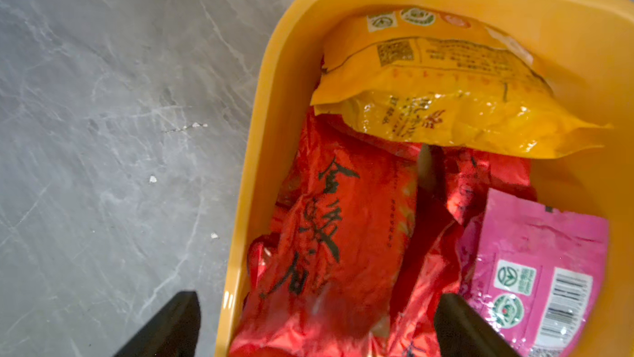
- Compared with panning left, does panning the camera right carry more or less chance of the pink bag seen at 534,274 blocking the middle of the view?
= more
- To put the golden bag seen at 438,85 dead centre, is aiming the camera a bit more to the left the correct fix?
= no
